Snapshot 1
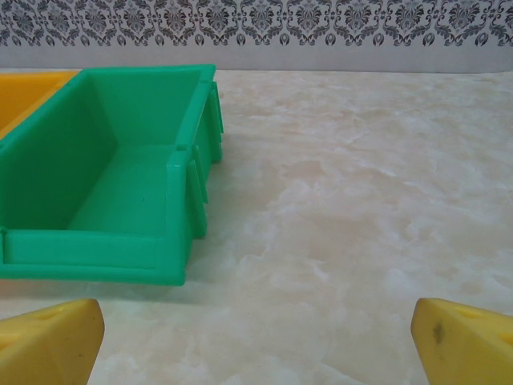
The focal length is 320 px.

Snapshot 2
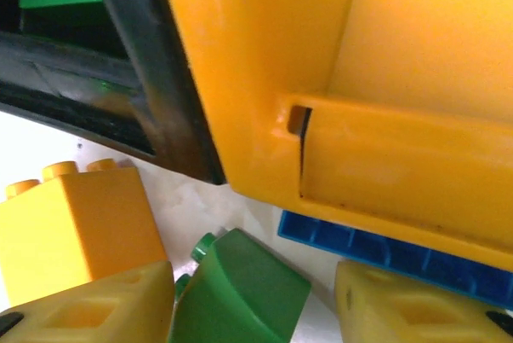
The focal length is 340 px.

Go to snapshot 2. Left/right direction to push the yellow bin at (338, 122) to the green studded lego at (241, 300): left.
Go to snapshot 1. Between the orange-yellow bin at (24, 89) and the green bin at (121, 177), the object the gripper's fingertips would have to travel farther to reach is the orange-yellow bin.
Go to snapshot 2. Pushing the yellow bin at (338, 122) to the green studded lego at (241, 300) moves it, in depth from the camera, farther
